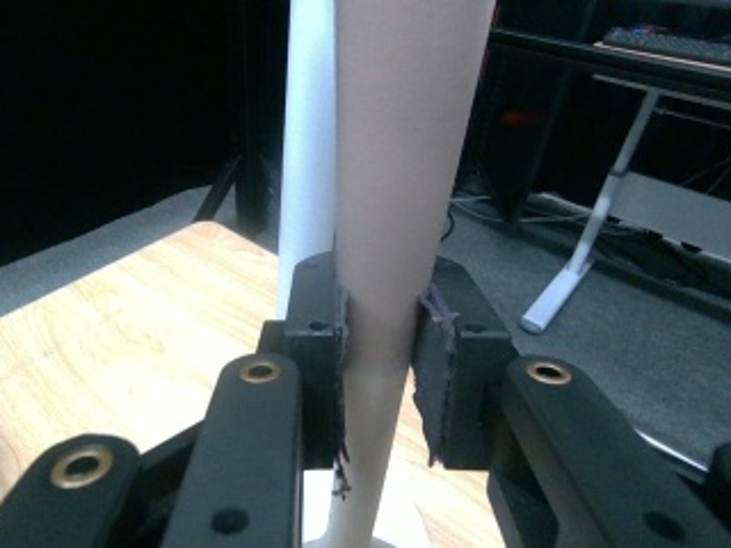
(1) Give the depth of the point at 190,23 relative to the camera. Report lengths in cm. Leave out the unit.
Solution: 148
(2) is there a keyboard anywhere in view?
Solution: Yes, there's one at the top right.
(3) Could you estimate how far the point at 30,113 is from the camera, in cm? Leave out the unit.
Solution: 121
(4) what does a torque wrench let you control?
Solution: It lets you control how much torque goes into a fastener when tightening it.
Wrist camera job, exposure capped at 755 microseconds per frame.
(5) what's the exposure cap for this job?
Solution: The cap is 755 microseconds per frame.
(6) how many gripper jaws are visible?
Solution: Two jaws
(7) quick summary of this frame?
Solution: A dark two-jaw gripper is closed around an upright pale cylinder by a light wood surface, with grey carpet and a desk in the background.
